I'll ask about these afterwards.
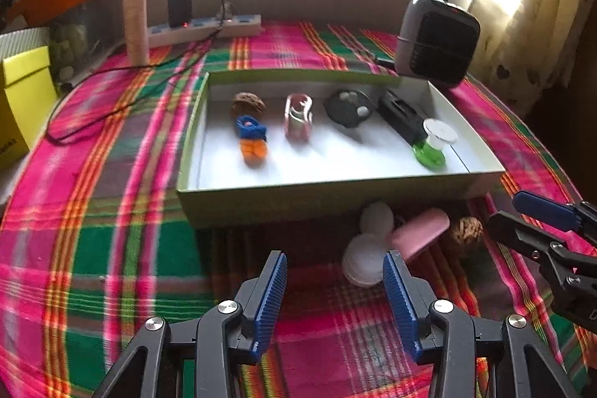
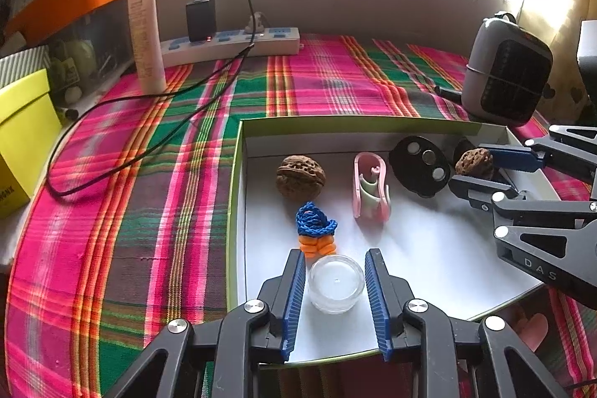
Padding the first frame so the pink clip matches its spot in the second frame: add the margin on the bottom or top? top
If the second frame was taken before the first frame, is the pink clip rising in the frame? yes
